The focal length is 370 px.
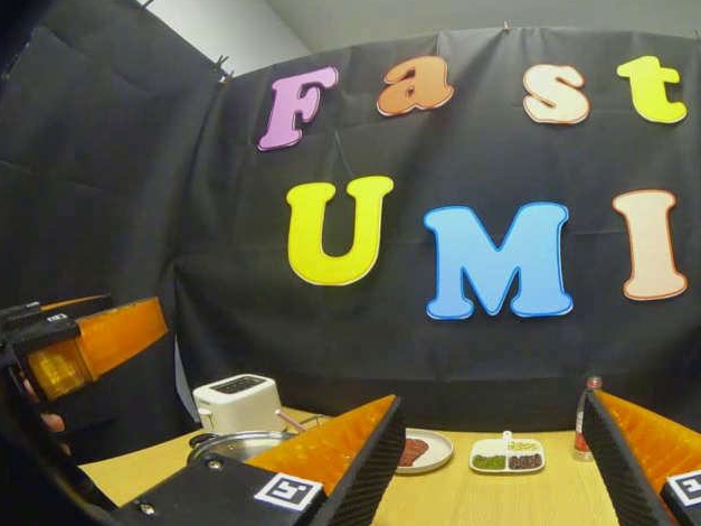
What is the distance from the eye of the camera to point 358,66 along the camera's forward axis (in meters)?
1.12

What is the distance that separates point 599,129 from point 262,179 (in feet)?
3.40

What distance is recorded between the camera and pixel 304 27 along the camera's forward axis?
7.614ft

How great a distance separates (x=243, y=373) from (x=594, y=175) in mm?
1223

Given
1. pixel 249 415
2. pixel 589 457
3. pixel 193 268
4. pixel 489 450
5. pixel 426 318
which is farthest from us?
pixel 193 268

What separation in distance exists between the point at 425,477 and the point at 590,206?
803 millimetres

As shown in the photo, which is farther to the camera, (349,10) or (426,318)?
(349,10)

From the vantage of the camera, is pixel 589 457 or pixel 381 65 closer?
pixel 589 457

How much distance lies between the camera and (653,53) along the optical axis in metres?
0.66

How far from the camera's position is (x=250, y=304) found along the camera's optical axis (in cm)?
110.2

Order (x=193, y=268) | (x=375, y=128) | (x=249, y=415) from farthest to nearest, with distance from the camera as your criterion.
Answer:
(x=193, y=268) > (x=375, y=128) > (x=249, y=415)

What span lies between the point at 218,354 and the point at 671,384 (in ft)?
4.34

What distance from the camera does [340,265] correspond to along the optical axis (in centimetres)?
98.8

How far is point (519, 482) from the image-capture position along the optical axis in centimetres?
51.4

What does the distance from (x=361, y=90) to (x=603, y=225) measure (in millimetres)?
897

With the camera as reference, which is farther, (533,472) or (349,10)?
(349,10)

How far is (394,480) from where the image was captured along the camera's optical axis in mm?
611

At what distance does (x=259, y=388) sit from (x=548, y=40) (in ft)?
4.69

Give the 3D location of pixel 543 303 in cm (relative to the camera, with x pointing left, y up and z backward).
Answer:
(-43.6, -11.2, -73.3)

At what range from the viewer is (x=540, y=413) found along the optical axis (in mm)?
709

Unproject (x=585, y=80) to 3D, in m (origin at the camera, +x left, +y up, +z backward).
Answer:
(-0.632, 0.629, -0.762)

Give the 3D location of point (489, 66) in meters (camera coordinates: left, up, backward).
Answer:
(-0.374, 0.702, -0.911)

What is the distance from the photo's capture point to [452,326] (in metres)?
0.83
